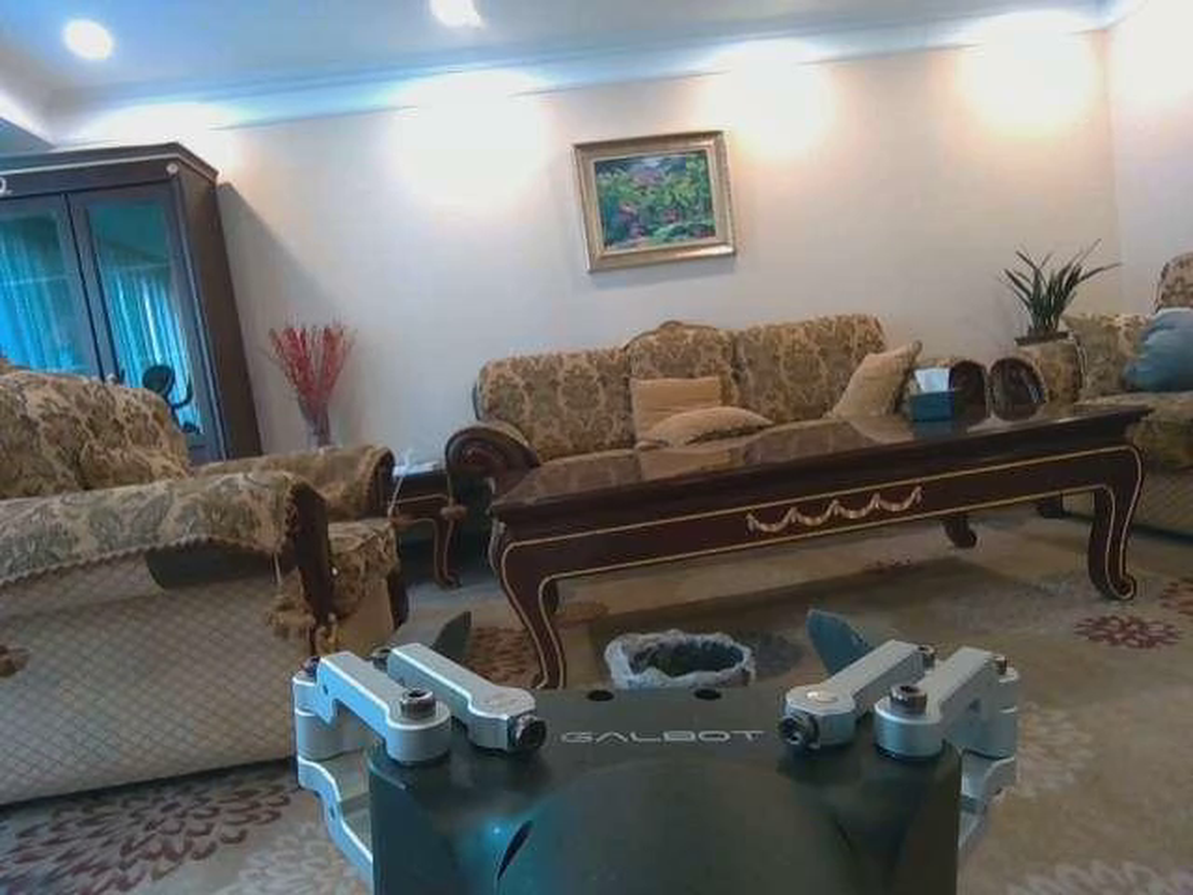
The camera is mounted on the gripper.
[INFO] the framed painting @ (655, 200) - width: 78.3 cm
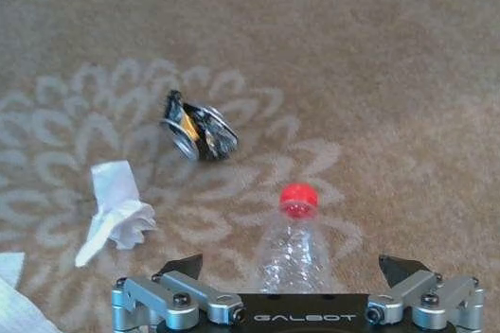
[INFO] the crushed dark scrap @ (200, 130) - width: 7.2 cm
